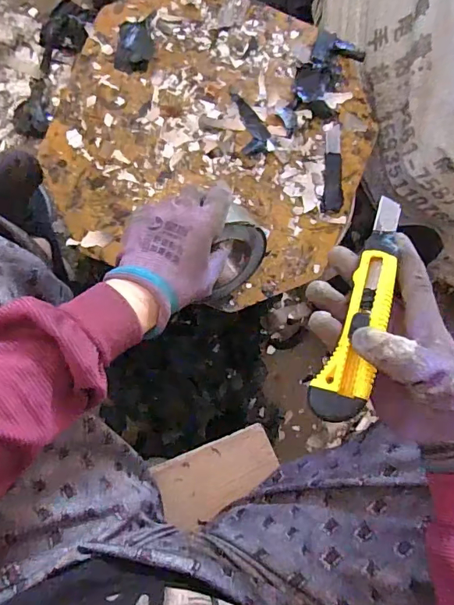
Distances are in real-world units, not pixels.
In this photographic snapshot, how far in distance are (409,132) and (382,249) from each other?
34.6cm

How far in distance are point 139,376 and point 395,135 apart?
1.744 feet

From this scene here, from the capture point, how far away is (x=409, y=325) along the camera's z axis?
0.337 meters

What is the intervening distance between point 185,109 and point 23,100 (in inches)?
16.35

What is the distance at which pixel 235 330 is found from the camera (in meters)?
0.766

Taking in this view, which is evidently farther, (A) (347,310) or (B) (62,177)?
(B) (62,177)

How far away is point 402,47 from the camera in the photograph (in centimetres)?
61.0

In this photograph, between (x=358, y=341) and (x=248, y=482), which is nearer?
(x=358, y=341)

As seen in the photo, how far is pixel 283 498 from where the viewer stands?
468 mm

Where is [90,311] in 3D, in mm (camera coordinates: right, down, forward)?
(-102, 7, 336)

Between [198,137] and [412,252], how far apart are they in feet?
0.980

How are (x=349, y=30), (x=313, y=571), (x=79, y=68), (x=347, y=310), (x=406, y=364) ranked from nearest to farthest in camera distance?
(x=406, y=364), (x=347, y=310), (x=313, y=571), (x=79, y=68), (x=349, y=30)

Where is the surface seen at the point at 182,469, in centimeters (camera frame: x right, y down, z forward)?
(-5.2, 19.5, 52.3)

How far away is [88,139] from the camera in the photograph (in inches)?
20.62

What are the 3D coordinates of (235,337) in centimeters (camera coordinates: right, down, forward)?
(1.5, 6.1, 76.9)

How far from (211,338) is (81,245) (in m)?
0.294

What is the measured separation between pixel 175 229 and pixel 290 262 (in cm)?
20.5

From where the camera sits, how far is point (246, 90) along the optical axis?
540mm

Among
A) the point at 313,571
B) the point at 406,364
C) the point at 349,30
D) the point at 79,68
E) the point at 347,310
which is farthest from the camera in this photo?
the point at 349,30

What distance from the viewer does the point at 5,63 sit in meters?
0.782

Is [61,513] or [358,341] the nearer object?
[358,341]

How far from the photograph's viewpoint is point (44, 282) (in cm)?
40.6

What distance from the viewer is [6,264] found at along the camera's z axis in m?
0.359
